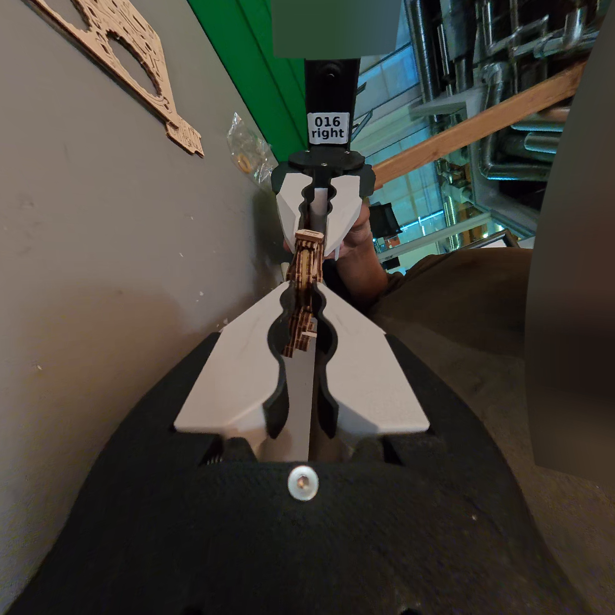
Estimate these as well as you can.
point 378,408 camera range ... 6.8 centimetres
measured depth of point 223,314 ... 16.6 centimetres
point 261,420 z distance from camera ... 6.8 centimetres
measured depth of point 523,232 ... 293.7 centimetres
